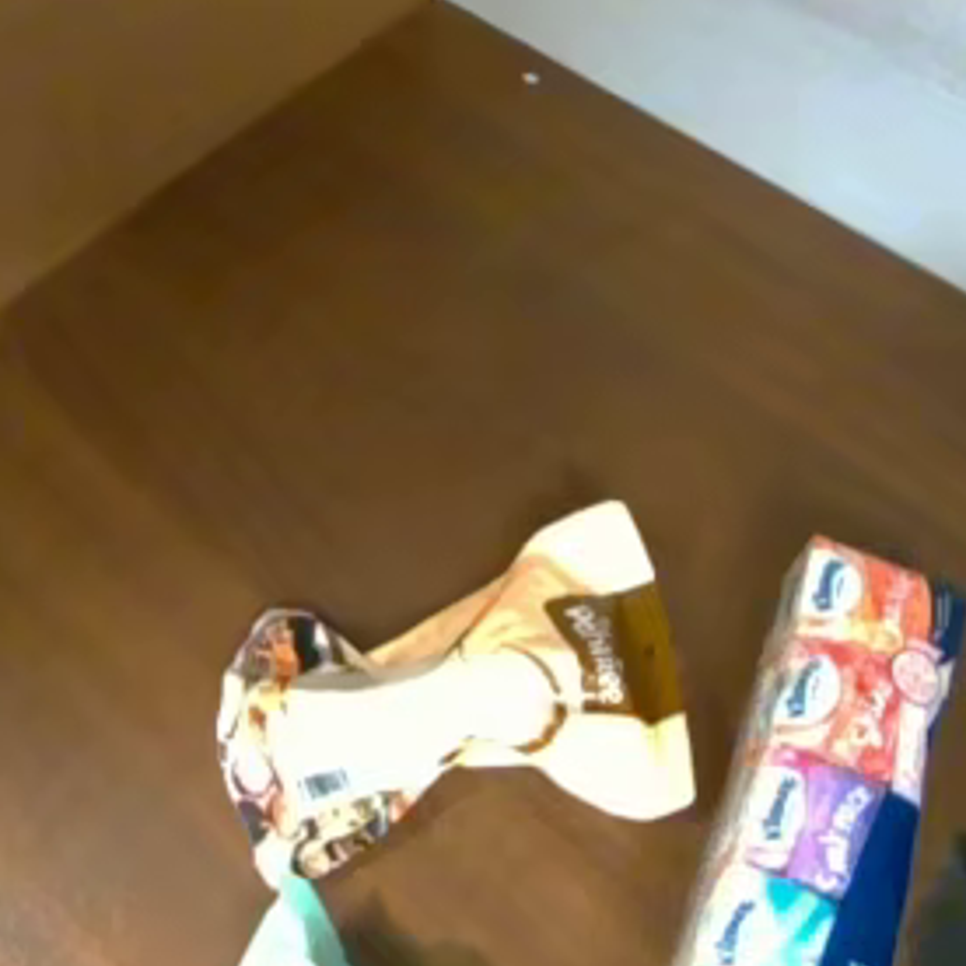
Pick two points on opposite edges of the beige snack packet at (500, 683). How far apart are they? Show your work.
Actual span ~ 21.5 cm
Opposite edges: (219, 733), (671, 653)
Span in the image = sqrt((671 - 219)**2 + (733 - 653)**2) = 459 px
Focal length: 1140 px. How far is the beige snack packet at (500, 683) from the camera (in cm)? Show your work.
Depth = focal length * actual span / span in the image = 1140 * 21.5 / 459 = 53.4 cm
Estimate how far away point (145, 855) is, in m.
0.52
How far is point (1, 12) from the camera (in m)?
0.58
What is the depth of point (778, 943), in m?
0.44
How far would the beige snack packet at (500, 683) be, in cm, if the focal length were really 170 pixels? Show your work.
Depth = focal length * actual span / span in the image = 170 * 21.5 / 459 = 8.0 cm
